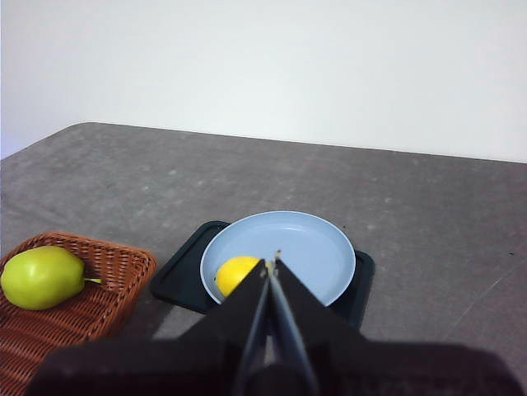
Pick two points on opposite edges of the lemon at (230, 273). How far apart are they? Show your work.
Actual size ≈ 4.8 cm
Edge pixels: (218, 287), (247, 256)
Size in pixels = √((247 - 218)² + (287 - 256)²) = 42 px
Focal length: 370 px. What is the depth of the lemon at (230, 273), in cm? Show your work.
Distance = focal length · actual size / size in pixels = 370 · 4.8 / 42 = 42.3 cm
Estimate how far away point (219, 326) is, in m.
0.084
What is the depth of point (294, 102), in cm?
79.6
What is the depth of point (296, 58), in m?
0.747
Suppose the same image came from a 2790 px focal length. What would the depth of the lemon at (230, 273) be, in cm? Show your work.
Distance = focal length · actual size / size in pixels = 2790 · 4.8 / 42 = 318.9 cm
